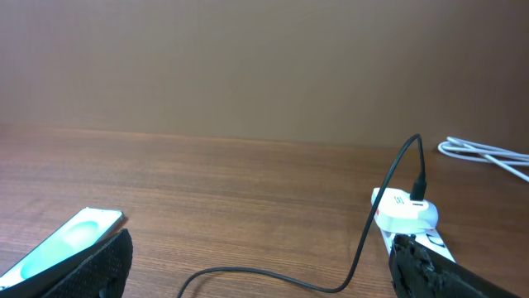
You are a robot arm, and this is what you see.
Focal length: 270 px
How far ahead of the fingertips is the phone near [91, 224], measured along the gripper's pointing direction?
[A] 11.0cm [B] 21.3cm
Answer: B
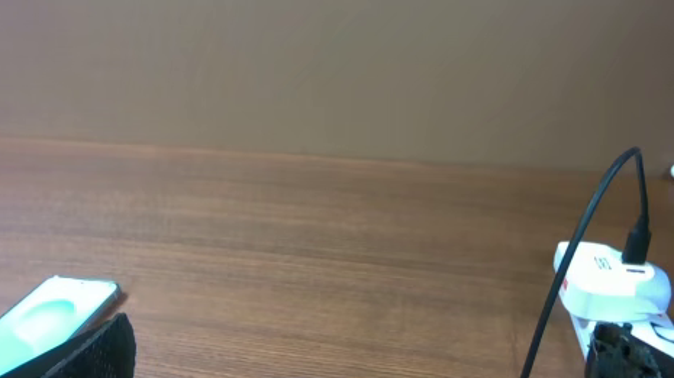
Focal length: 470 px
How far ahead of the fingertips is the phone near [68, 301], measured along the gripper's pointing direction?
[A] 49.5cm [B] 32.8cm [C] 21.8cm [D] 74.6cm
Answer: C
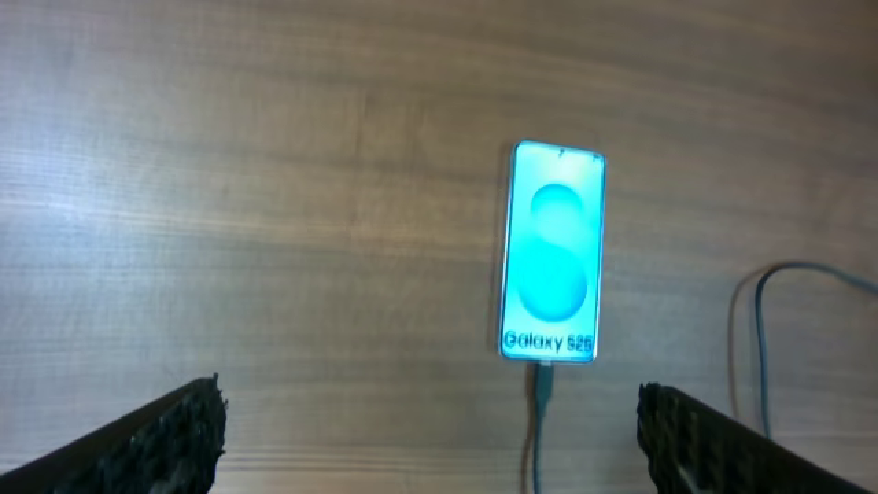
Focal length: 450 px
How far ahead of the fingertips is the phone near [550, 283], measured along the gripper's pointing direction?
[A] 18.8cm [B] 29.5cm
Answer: A
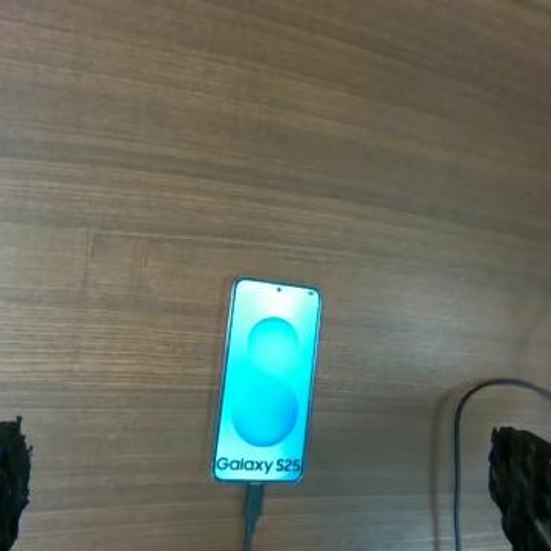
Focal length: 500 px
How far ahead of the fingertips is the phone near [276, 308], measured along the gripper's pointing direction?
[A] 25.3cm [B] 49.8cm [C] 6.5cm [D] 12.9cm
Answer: A
